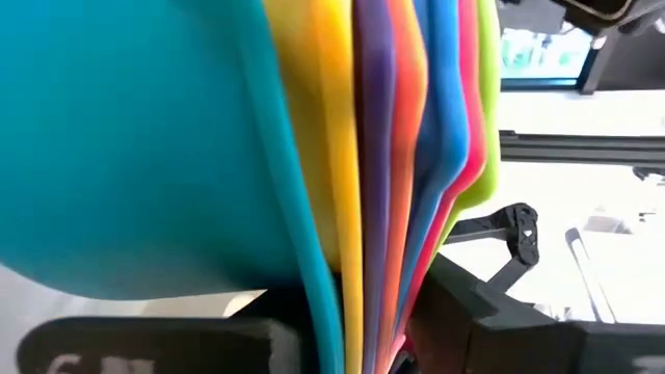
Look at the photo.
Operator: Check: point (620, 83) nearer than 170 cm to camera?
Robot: Nope.
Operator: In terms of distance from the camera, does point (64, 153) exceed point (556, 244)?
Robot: Nope.
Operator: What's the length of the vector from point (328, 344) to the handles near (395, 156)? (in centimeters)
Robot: 3.9
